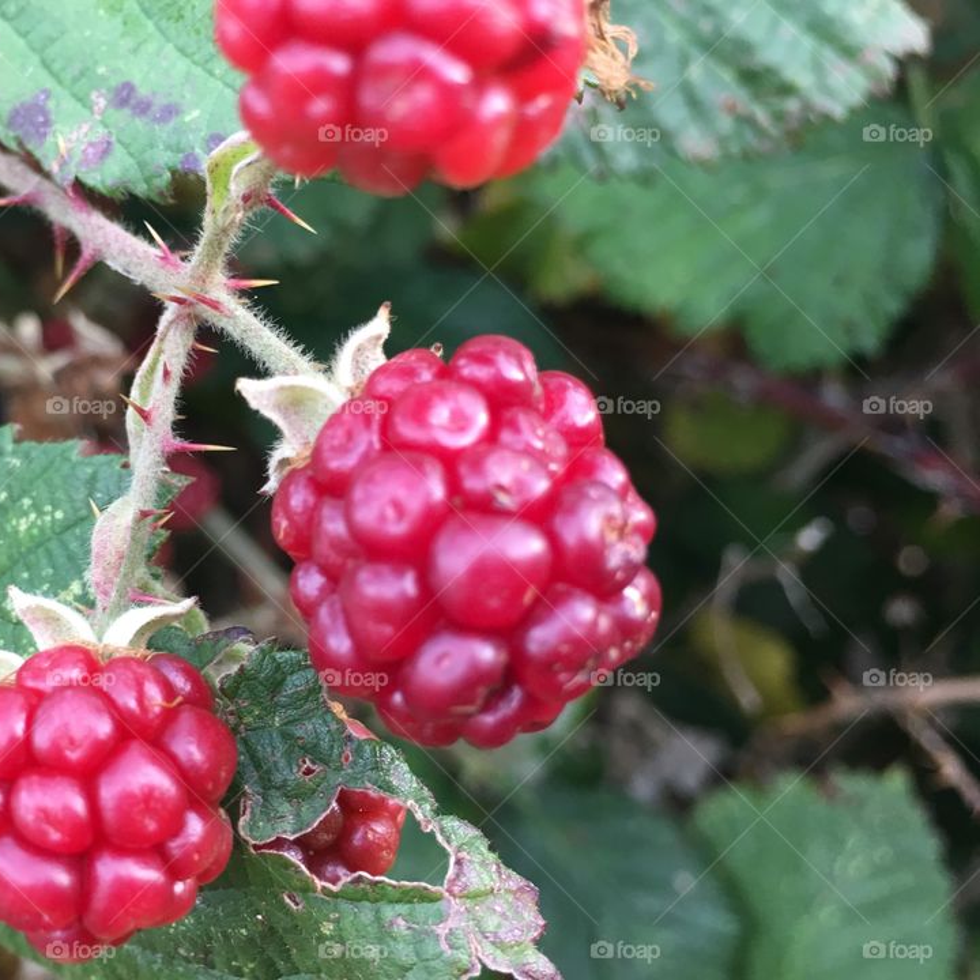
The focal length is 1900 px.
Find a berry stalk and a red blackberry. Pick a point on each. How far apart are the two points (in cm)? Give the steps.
Berry stalk: at (168, 373), depth ≈ 10.0 cm
Red blackberry: at (468, 545), depth ≈ 8.7 cm
Difference in the image plane ≈ 1.7 cm
Depth difference = 10.0 - 8.7 = 1.3 cm
Total distance = √(difference in the image plane² + depth difference²) = √(1.7² + 1.3²) = 2.1 cm
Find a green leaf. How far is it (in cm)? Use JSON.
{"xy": [769, 240], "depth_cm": 16.7}
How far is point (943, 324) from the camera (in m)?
0.18
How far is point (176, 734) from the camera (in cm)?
9.6
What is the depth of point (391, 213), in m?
0.17
